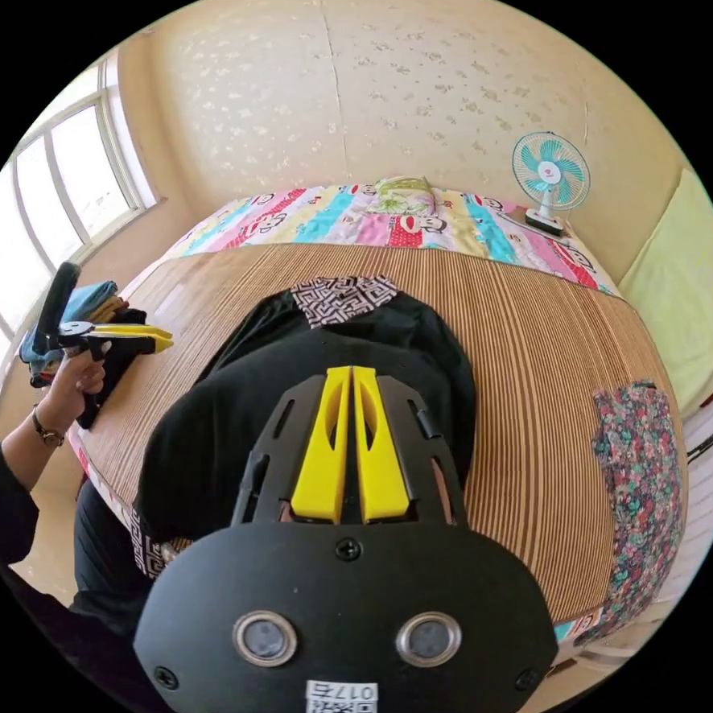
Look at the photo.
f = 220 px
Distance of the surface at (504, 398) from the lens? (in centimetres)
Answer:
The surface at (504, 398) sits about 34.5 centimetres away.
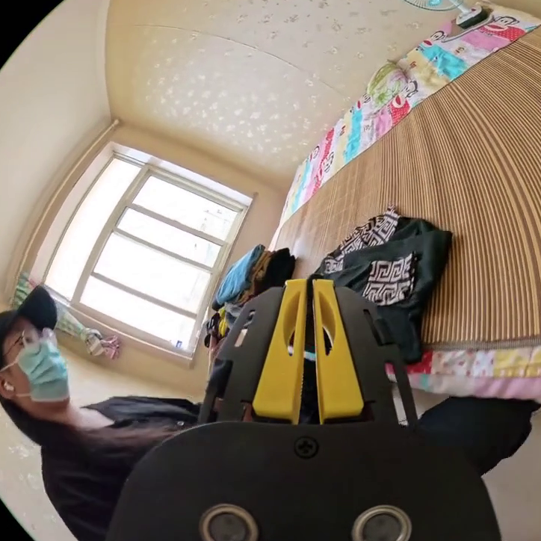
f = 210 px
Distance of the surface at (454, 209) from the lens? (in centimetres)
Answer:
The surface at (454, 209) sits about 33.5 centimetres away.
